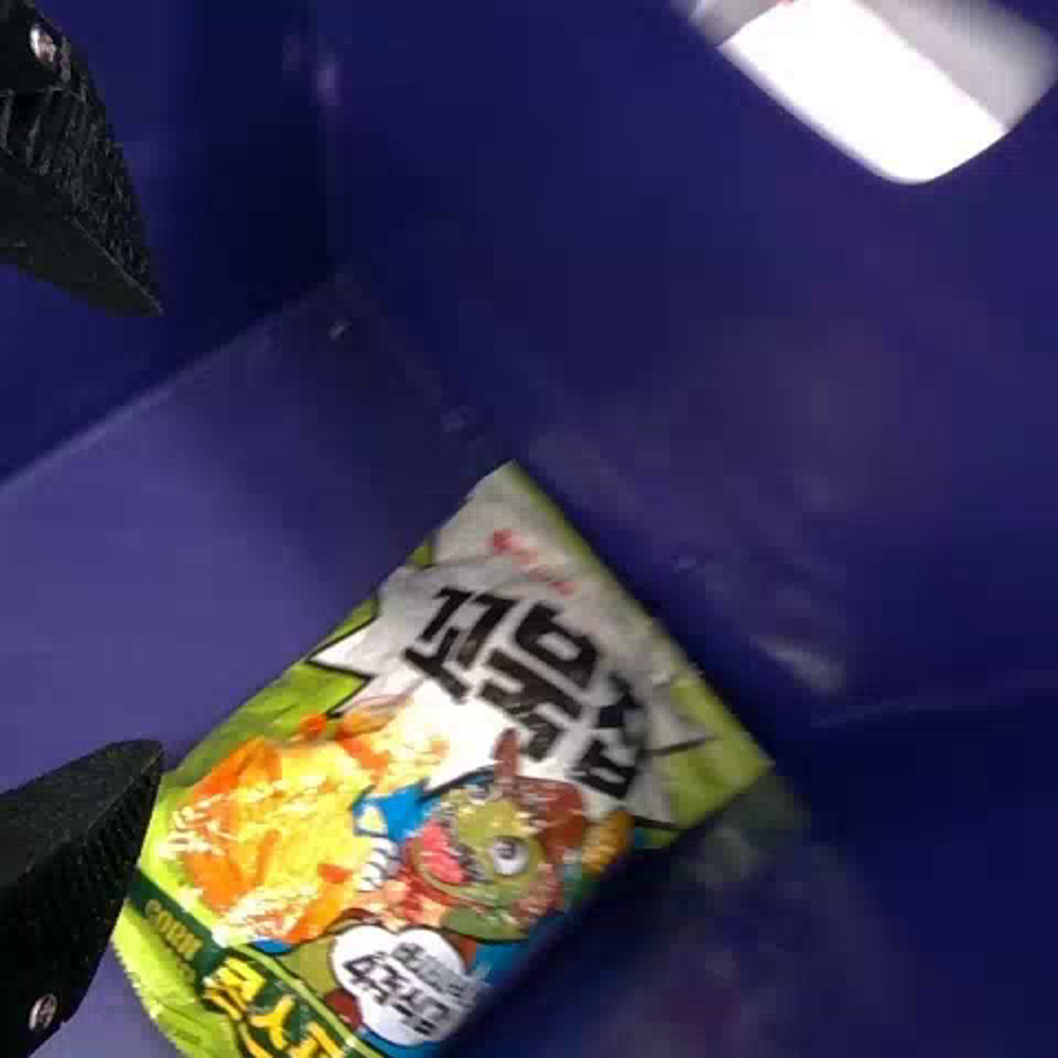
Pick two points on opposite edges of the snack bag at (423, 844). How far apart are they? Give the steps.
Physical size ≈ 14.3 cm
Opposite edges: (278, 676), (524, 962)
Apparent size = √((524 - 278)² + (962 - 676)²) = 377 px
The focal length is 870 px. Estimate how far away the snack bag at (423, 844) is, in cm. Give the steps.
Distance = focal length · physical size / apparent size = 870 · 14.3 / 377 = 33.0 cm
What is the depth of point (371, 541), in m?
0.40
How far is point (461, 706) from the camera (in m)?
0.32
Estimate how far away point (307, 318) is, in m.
0.42
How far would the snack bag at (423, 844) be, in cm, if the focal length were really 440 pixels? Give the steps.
Distance = focal length · physical size / apparent size = 440 · 14.3 / 377 = 16.7 cm
